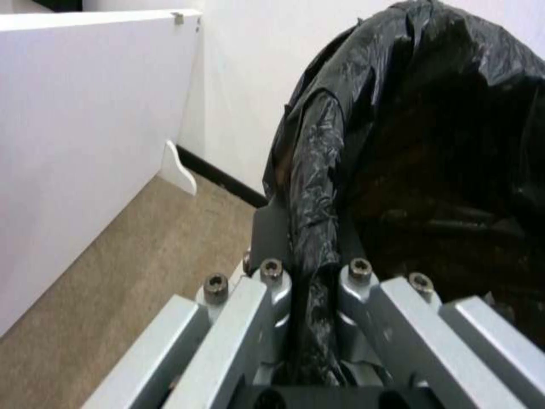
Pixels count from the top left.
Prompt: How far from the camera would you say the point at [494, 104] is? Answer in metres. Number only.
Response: 0.156

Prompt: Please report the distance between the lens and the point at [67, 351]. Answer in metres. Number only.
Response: 0.517

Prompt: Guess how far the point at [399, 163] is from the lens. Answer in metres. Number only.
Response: 0.180

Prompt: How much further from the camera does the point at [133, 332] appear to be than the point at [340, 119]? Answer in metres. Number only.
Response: 0.478

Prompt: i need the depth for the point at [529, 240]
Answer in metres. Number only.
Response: 0.178

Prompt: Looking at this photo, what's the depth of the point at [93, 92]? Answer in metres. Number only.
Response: 0.483

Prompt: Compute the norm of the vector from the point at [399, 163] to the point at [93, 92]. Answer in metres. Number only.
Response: 0.517

